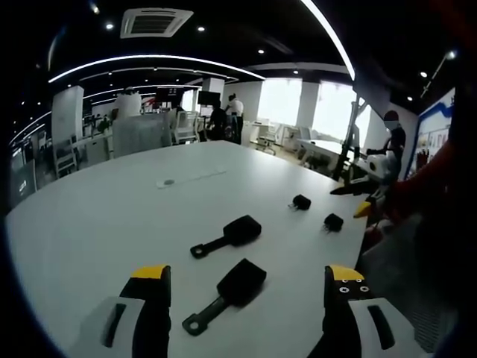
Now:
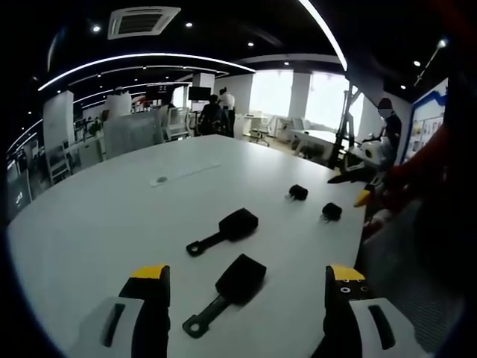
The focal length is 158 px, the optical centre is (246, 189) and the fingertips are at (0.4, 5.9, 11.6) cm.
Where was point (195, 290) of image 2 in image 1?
[196, 291]
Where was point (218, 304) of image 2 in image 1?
[218, 305]
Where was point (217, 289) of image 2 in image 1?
[218, 290]
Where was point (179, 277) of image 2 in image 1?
[181, 277]
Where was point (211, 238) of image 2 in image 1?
[215, 242]
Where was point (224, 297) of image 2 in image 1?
[224, 299]
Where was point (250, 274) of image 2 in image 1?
[251, 277]
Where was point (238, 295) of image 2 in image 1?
[238, 297]
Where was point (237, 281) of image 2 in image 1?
[238, 284]
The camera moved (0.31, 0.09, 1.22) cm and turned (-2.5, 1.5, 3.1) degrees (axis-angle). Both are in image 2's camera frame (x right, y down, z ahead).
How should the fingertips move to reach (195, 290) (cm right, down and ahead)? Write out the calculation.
Same point in image 1: (196, 291)
Lens distortion: too large to triangulate
Depth by eye: about 20.4 cm
Right of the camera: about -8.0 cm
Down from the camera: about 15.9 cm
Offset = (right, down, depth) - fingertips = (-8.0, 15.9, 20.4) - (0.4, 5.9, 11.6) = (-8.4, 10.0, 8.8) cm
Between the fingers? no
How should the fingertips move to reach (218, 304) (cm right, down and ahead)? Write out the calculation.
Same point in image 1: (218, 305)
Lens distortion: too large to triangulate
Depth by eye: about 18.6 cm
Right of the camera: about -4.2 cm
Down from the camera: about 17.0 cm
Offset = (right, down, depth) - fingertips = (-4.2, 17.0, 18.6) - (0.4, 5.9, 11.6) = (-4.6, 11.1, 7.0) cm
Between the fingers? no
